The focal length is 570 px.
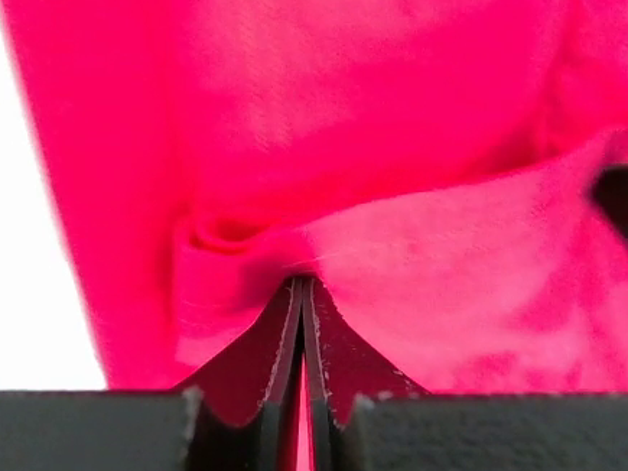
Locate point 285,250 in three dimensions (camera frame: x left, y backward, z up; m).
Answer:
(0.007, -0.145, -0.004)

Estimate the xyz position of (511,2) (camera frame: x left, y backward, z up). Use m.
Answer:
(-0.057, -0.162, 0.067)

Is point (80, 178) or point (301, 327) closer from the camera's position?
point (301, 327)

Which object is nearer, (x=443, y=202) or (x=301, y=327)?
(x=301, y=327)

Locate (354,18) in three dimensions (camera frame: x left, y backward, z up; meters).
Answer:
(-0.011, -0.147, 0.057)

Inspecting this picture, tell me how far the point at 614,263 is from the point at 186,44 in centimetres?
16.4

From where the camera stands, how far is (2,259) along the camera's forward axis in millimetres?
136

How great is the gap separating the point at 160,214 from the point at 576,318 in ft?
0.497

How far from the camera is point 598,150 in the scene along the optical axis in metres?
0.181

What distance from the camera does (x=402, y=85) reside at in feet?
0.511

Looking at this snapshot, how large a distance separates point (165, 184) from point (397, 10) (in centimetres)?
7.7

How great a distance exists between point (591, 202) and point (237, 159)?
0.121 m

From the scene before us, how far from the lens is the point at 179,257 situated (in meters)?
0.143

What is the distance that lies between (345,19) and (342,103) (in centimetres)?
2.1

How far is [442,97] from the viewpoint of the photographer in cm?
16.1

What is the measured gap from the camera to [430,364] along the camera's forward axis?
0.185 meters

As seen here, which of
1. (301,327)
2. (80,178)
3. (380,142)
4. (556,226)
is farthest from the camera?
(556,226)

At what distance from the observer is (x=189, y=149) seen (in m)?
0.142

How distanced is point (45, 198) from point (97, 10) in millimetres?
46

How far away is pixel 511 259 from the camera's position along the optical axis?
0.592 feet

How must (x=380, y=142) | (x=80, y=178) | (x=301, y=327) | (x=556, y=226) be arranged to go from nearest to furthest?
(x=301, y=327), (x=80, y=178), (x=380, y=142), (x=556, y=226)

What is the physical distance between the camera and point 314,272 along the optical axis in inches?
5.96
